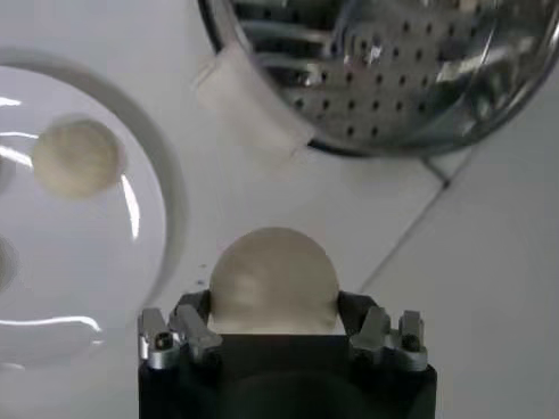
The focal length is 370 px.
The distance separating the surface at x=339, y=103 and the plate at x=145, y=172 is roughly twenty-two centimetres.
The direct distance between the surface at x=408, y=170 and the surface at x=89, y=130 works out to forty-one centimetres.
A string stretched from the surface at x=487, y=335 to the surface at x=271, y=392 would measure sixty-two centimetres.
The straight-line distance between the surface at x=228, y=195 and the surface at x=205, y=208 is three centimetres.
